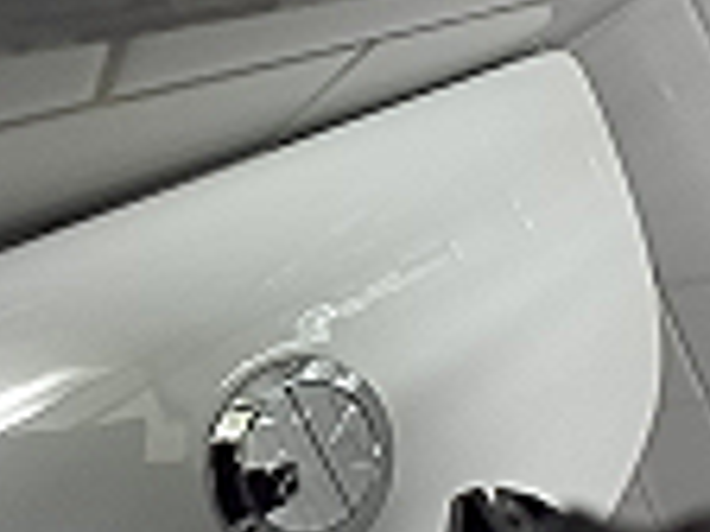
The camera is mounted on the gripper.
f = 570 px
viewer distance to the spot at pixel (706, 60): 283 mm
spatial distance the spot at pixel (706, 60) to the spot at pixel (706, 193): 69 mm
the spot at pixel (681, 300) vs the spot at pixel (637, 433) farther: the spot at pixel (681, 300)
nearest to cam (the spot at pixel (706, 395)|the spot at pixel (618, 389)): the spot at pixel (618, 389)
